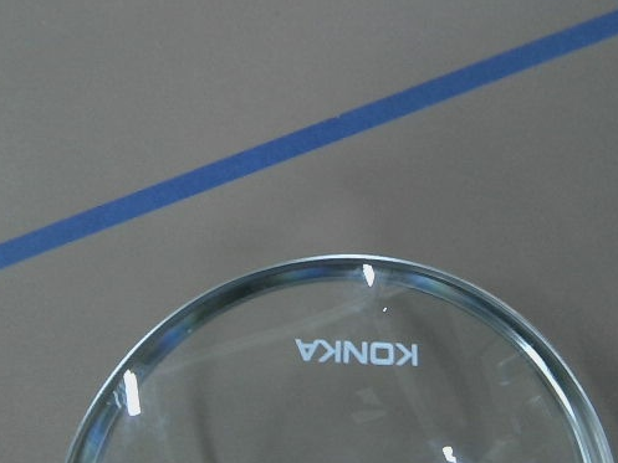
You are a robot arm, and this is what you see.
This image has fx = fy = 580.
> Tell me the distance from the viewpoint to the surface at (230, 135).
I'd estimate 0.241 m.
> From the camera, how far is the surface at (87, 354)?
About 0.236 m.
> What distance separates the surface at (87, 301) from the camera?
It's roughly 0.237 m from the lens.
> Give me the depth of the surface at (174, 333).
Estimated at 0.217 m.
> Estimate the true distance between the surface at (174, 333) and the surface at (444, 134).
Best guess: 0.133 m.
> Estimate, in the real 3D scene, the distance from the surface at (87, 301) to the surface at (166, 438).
I get 0.065 m.
